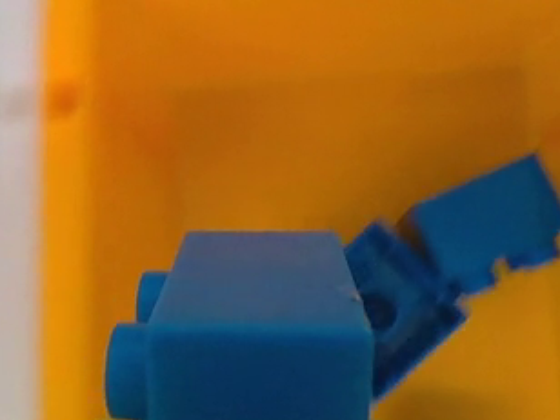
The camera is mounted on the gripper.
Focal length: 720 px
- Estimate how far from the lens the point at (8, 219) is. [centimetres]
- 12.7 centimetres
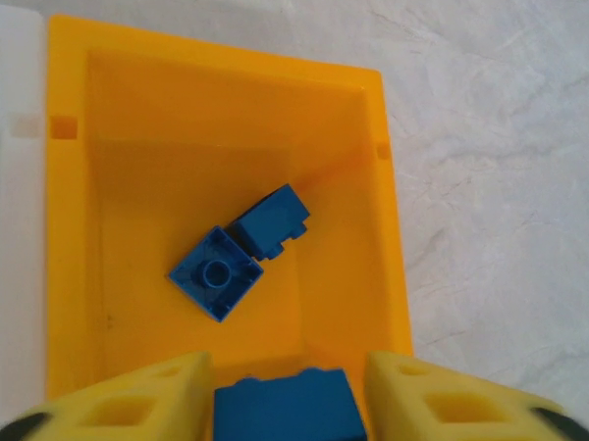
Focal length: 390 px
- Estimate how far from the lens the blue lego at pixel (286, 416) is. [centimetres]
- 7.8 centimetres
